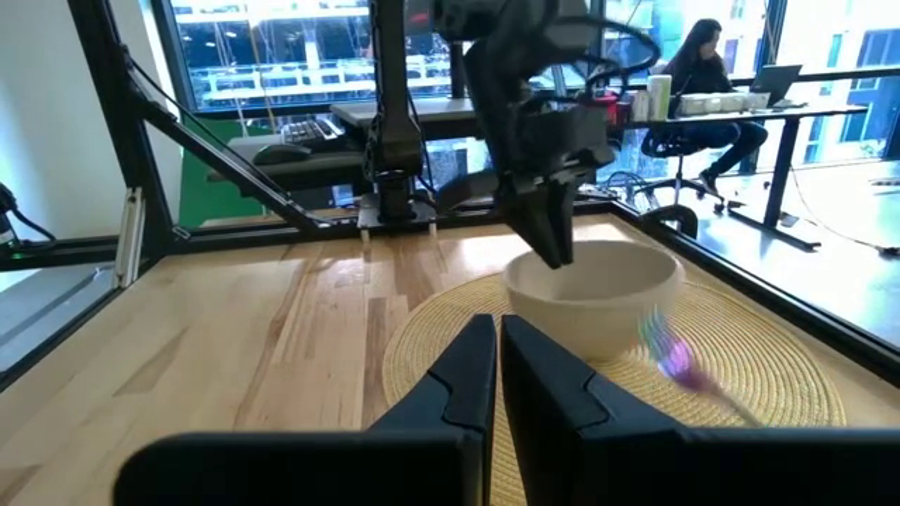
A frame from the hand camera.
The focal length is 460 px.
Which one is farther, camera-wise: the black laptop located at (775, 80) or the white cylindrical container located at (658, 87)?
black laptop
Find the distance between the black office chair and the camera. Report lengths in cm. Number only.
302.5
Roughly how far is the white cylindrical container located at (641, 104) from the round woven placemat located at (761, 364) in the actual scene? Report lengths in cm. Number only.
219.0
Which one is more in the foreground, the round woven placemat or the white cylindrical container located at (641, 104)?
round woven placemat
